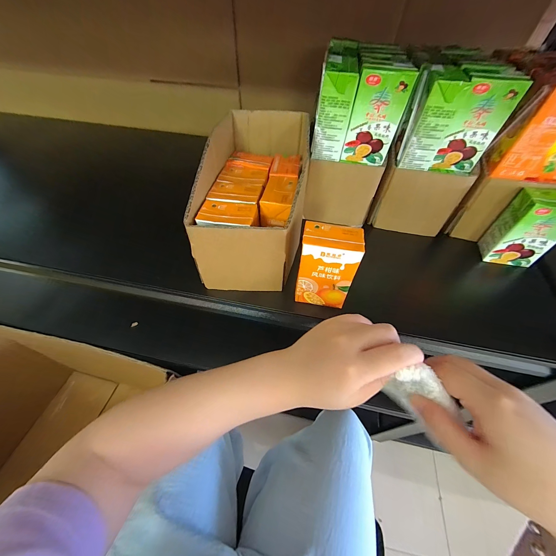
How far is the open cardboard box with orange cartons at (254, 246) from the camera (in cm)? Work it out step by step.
Edge pixels: (255, 110), (234, 290)
Actual size ≈ 26.0 cm
Apparent size = √((255 − 234)² + (290 − 110)²) = 181 px
Focal length ≈ 240 px
Distance = focal length × actual size / apparent size = 240 × 26.0 / 181 = 34.5 cm
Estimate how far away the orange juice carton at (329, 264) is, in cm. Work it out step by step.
Edge pixels: (336, 224), (324, 306)
Actual size ≈ 10.0 cm
Apparent size = √((336 − 324)² + (306 − 224)²) = 83 px
Distance = focal length × actual size / apparent size = 240 × 10.0 / 83 = 28.9 cm
